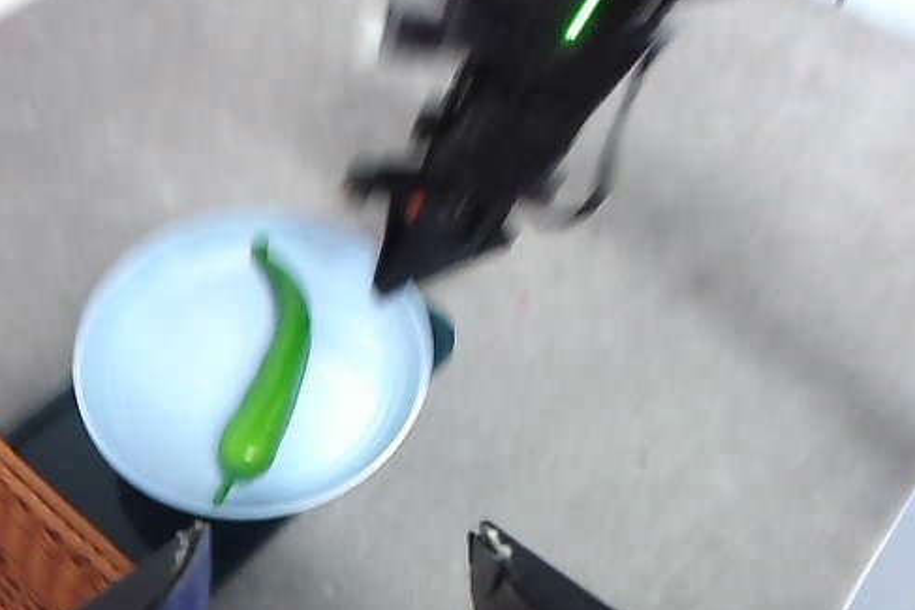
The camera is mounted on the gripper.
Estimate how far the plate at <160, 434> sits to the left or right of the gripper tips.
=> Probably 4.1in left.
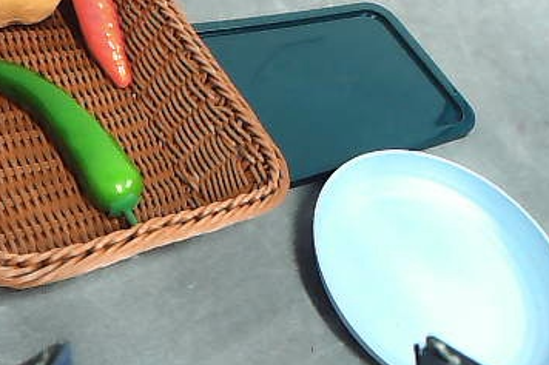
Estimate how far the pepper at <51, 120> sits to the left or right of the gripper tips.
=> Probably 4.5in left.
